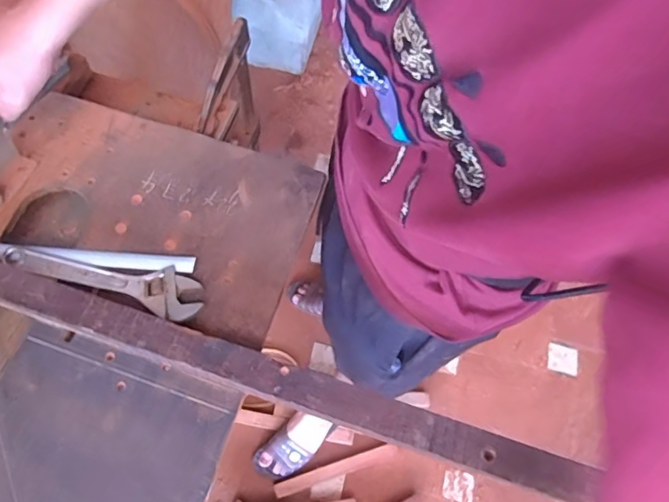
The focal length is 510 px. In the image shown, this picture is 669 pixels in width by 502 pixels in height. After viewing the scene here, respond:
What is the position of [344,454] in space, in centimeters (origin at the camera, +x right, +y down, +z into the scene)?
(1.8, 49.4, 120.7)

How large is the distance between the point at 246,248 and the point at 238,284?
1.51 inches

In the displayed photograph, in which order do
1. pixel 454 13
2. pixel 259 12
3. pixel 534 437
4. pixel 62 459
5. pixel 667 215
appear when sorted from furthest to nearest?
pixel 259 12 → pixel 534 437 → pixel 62 459 → pixel 454 13 → pixel 667 215

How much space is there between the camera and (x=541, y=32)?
0.17 metres

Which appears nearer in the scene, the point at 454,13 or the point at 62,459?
the point at 454,13

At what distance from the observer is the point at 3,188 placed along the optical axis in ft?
1.56

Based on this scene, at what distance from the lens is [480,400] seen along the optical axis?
4.288ft

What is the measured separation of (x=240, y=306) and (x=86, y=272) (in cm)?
14.9

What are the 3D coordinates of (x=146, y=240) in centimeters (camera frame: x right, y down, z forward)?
(-18.7, -1.0, 48.1)

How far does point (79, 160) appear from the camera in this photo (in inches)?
20.16

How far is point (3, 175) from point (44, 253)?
0.10m

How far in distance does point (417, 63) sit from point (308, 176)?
30.1 cm

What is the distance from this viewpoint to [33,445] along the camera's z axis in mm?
382

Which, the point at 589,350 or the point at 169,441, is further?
the point at 589,350

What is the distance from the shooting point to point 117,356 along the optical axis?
16.81 inches

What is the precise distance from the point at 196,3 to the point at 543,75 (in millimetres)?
1240

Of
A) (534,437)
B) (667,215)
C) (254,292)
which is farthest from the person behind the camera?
(534,437)

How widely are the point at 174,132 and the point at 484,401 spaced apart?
3.500 ft

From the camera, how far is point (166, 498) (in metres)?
0.38

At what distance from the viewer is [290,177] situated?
53.4 centimetres

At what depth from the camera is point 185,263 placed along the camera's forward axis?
46.4 cm

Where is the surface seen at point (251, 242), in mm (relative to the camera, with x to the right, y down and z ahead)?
(-84, -8, 494)
